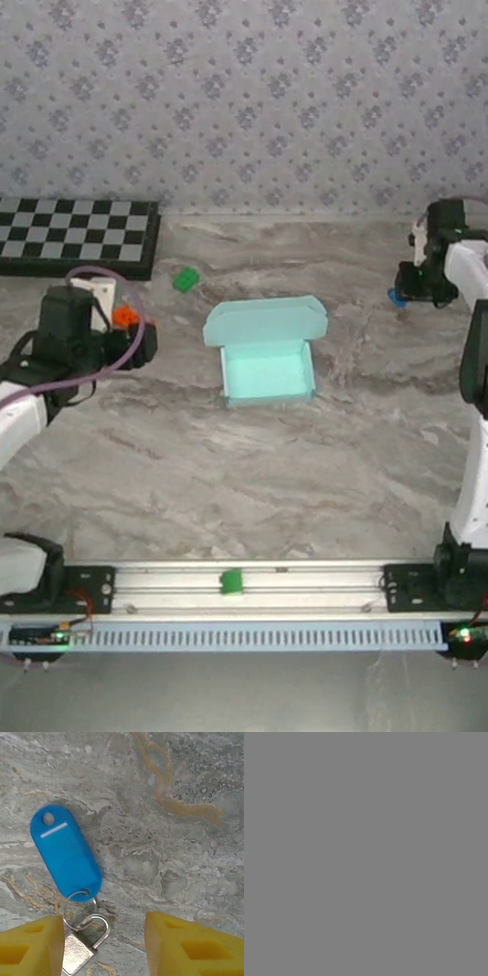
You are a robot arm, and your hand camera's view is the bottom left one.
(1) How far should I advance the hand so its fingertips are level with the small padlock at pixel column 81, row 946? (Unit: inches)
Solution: About 0.8 in.
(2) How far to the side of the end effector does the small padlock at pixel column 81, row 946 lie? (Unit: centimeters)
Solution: It's 1.1 cm to the left.
